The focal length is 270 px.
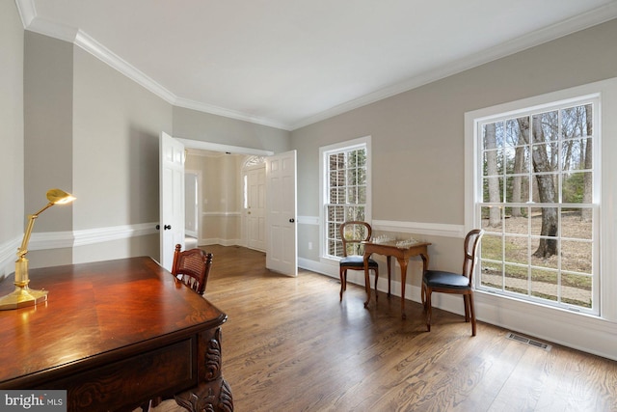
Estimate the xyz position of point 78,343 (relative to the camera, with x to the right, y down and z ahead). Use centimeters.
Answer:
(-65, 39, 77)

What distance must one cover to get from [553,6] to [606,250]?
192cm

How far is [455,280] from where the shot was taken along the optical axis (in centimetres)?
253

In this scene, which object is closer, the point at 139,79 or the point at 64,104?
the point at 64,104

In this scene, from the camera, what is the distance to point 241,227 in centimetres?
739

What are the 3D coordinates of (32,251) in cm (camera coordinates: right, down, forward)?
(-227, 37, 222)

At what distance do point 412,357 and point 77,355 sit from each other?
83.6 inches

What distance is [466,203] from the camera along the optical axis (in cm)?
285

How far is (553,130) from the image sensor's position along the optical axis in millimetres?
2432

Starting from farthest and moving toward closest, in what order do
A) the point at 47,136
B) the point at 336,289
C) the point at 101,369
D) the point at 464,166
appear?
the point at 336,289 → the point at 464,166 → the point at 47,136 → the point at 101,369

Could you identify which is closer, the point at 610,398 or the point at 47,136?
the point at 610,398

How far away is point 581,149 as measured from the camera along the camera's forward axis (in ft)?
7.53

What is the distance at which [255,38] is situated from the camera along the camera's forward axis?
246 centimetres

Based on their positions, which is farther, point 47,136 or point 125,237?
point 125,237

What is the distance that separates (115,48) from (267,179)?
9.02 feet

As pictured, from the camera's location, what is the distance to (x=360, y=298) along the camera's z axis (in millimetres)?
3363

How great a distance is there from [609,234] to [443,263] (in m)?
1.31

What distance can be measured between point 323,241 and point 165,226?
238cm

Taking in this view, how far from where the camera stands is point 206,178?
25.0ft

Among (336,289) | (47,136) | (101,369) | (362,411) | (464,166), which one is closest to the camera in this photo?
(101,369)

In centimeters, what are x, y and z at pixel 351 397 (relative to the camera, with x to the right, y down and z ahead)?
(27, 119, 168)

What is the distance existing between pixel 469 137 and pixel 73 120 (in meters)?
3.81

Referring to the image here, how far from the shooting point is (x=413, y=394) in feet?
5.59
